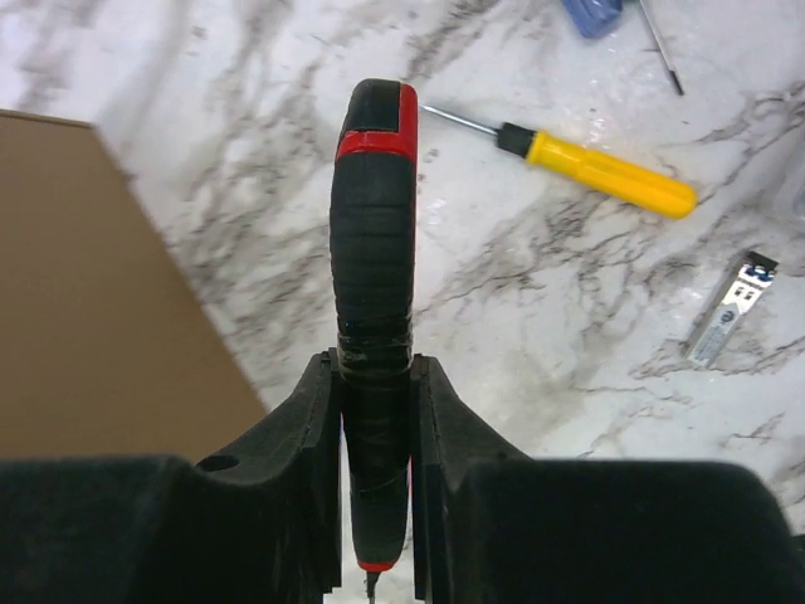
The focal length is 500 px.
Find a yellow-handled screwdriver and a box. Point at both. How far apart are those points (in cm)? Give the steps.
Yellow-handled screwdriver: pixel (599, 170), depth ≈ 23.6 cm
Box: pixel (116, 364), depth ≈ 26.6 cm
Difference across the image ≈ 26.9 cm
Depth difference = 26.6 − 23.6 = 3.0 cm
Distance = √(difference across the image² + depth difference²) = √(26.9² + 3.0²) = 27.1 cm
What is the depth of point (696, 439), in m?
0.263
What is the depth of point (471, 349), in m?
0.291
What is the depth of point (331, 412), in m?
0.101
